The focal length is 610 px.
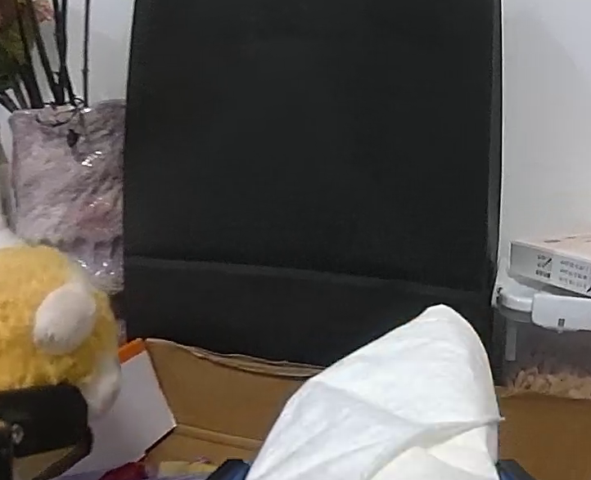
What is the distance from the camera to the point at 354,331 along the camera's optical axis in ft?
1.189

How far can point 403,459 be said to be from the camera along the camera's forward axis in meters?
0.116

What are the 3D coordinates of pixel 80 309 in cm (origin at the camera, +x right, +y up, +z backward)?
(-6.3, -1.9, -17.0)

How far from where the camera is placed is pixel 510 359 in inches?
13.27

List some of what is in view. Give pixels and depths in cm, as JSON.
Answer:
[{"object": "open cardboard box", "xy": [542, 423], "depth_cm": 31.4}, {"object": "crumpled white tissue", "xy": [386, 460], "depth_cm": 11.5}]

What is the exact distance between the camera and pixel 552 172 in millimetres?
410

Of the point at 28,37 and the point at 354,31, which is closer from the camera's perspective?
the point at 354,31

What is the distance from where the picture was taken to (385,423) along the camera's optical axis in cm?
12.5

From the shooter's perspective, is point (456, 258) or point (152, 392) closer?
point (456, 258)

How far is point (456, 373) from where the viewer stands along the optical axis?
146 mm

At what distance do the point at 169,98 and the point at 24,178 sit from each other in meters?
0.133

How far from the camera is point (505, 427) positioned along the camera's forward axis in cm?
32.2

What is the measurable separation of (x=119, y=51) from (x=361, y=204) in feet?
1.021

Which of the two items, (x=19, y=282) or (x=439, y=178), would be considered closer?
(x=19, y=282)

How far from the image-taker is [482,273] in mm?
325

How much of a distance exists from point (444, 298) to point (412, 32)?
152mm

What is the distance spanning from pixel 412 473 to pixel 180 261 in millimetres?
314

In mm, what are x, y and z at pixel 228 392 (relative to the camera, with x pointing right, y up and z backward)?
(-46, -100, -395)
